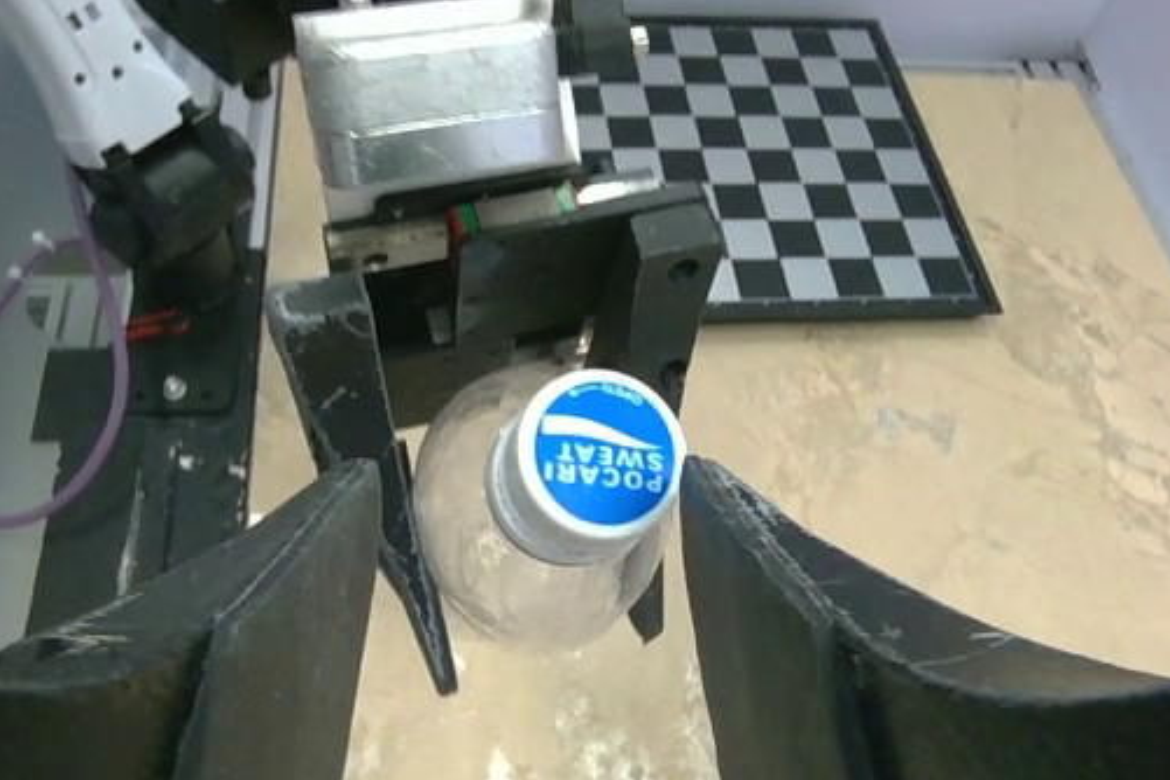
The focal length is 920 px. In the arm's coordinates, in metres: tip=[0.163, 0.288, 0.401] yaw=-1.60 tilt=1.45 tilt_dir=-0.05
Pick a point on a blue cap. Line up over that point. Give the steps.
Blue cap: pixel (587, 465)
Where the gripper would land: (528, 477)
Error right in the image: about 0.010 m
Error up in the image: about 0.001 m
Image right, in the arm's axes = (cos(yaw), sin(yaw)) = (cos(-1.60), sin(-1.60)) = (-0.029, -1.000)
Image up, in the arm's axes = (-sin(yaw), cos(yaw)) = (1.000, -0.029)
Move = error right * image right + error up * image up = 0.010 * (-0.029, -1.000) + 0.001 * (1.000, -0.029) = (0.001, -0.010) m
Goal = tip + move = (0.163, 0.288) + (0.001, -0.010) = (0.164, 0.278) m
Distance to move = sqrt(0.001^2 + (-0.010)^2) = 0.010 m
Lined up before moving (within 0.02 m)? 0.010 < 0.02, so yes
